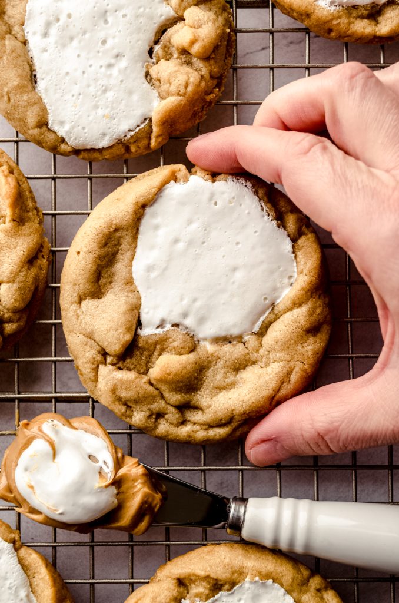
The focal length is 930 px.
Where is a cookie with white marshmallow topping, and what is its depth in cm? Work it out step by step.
Position in the image: (195, 302)
Edges: (176, 440), (215, 175)
Size in the image = √((215 − 176)² + (440 − 175)²) = 268 px
Real size ≈ 9.0 cm
Distance from the camera = focal length × real size ÷ size in the image = 930 × 9.0 ÷ 268 = 31.2 cm
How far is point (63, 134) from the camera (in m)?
0.32
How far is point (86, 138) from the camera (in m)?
0.32
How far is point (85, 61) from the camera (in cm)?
31.6
